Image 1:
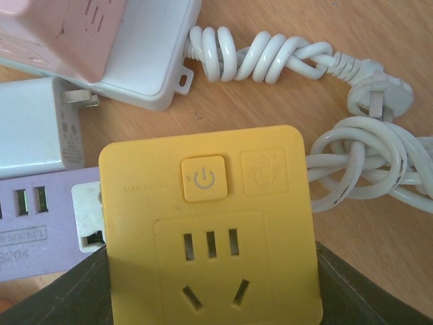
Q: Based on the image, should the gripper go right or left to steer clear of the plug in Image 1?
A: Right
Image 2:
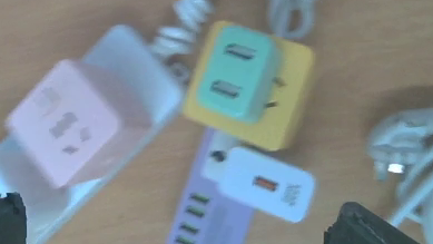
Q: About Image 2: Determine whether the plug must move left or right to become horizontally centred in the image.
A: Right
